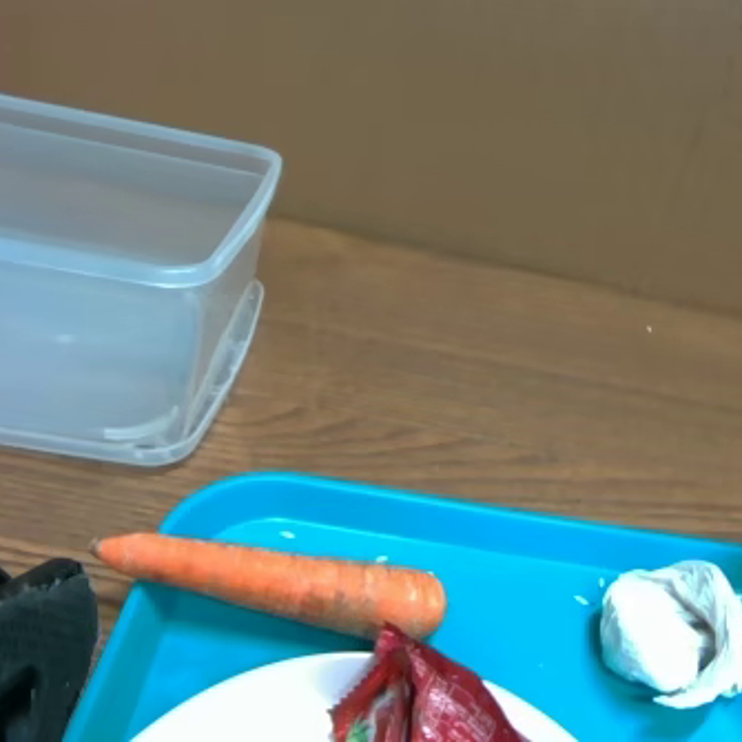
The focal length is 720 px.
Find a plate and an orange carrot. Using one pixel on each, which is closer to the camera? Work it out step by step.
Plate: at (269, 705), depth: about 23.2 cm
Orange carrot: at (346, 596), depth: about 26.1 cm
Compare the depths: 23.2 < 26.1
Closer: plate
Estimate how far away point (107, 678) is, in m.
0.233
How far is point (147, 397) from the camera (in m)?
0.333
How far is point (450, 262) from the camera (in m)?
0.607
